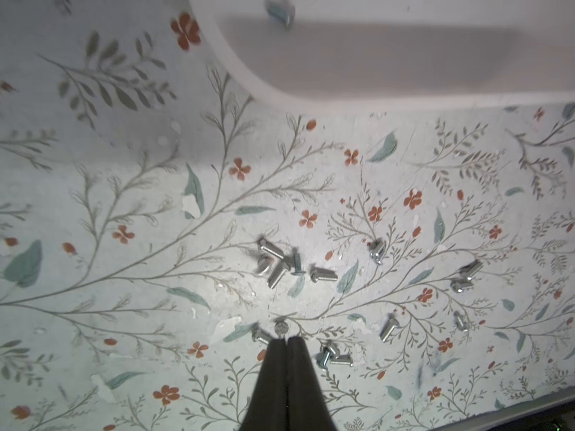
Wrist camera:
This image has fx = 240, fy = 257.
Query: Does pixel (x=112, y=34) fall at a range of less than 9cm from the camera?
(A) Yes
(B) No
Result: B
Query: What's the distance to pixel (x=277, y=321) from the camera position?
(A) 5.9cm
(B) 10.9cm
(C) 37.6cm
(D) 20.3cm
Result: D
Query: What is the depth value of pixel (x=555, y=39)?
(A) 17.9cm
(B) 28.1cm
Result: A
